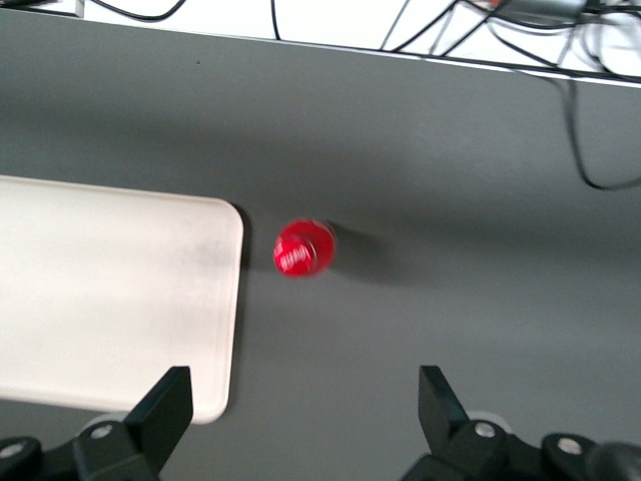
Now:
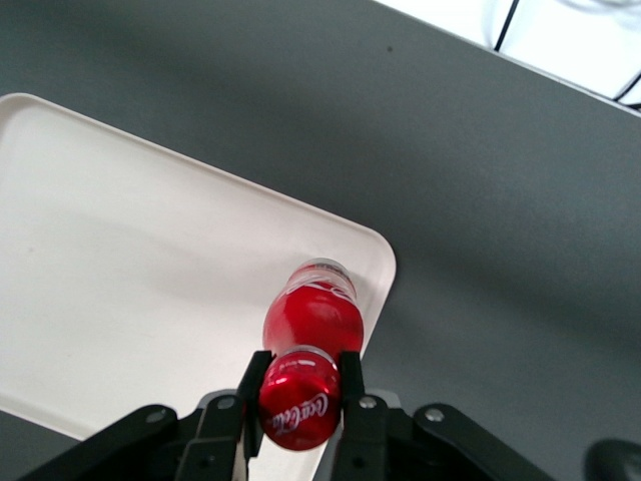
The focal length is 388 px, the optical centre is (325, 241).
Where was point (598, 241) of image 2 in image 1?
[391, 162]
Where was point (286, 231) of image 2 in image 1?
[156, 220]
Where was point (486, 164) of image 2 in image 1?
[289, 129]
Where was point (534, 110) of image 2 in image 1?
[314, 77]
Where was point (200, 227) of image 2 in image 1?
[95, 233]
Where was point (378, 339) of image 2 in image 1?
[244, 281]
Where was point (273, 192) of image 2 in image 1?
[139, 194]
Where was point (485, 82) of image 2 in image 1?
[271, 67]
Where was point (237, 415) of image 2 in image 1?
on the gripper
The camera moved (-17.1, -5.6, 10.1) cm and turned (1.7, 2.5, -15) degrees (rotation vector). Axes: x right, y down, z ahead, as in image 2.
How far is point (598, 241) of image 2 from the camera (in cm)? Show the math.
Match in image 1: (391, 162)
Lens distortion: small
With the camera's turn undone = (391, 162) rotated by (-1.7, -2.5, 15) degrees = (390, 192)
Parallax in x = 390 - 598 = -208 px
Pixels from centre = 390 - 325 = 65 px
Depth = (focal length * move right - pixels from centre * move ahead) / parallax = (388 * (-17.1) - 65 * 10.1) / (-208) = (-6634.8 - 656.5) / (-208) = -7291.3 / (-208) = 35.1 cm
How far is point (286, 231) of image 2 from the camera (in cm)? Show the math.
Match in image 1: (156, 220)
Lens distortion: small
With the camera's turn undone = (156, 220) rotated by (-1.7, -2.5, 15) degrees = (146, 185)
Parallax in x = 146 - 286 = -140 px
Pixels from centre = 146 - 325 = -179 px
Depth = (focal length * move right - pixels from centre * move ahead) / parallax = (388 * (-17.1) - (-179) * 10.1) / (-140) = (-6634.8 - (-1807.9)) / (-140) = -4826.9 / (-140) = 34.5 cm
